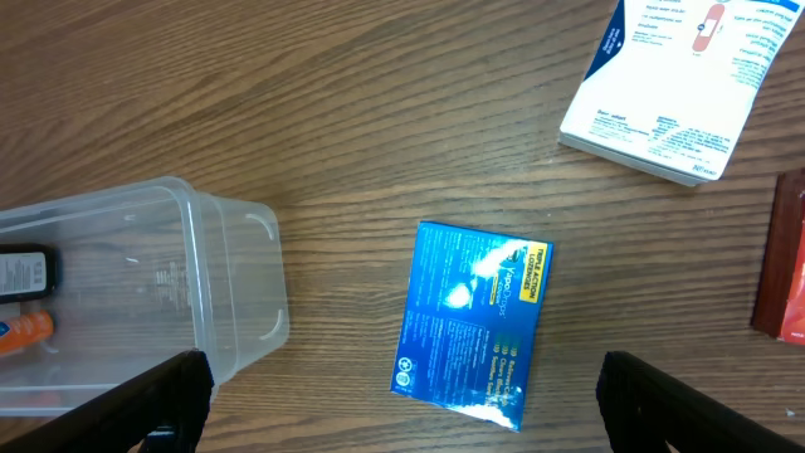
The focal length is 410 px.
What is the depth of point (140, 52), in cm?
36.7
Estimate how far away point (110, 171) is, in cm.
37.7
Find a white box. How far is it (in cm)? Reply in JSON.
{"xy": [658, 113], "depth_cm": 20.6}
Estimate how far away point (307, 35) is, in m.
0.314
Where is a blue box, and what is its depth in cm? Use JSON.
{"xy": [479, 271], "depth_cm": 24.3}
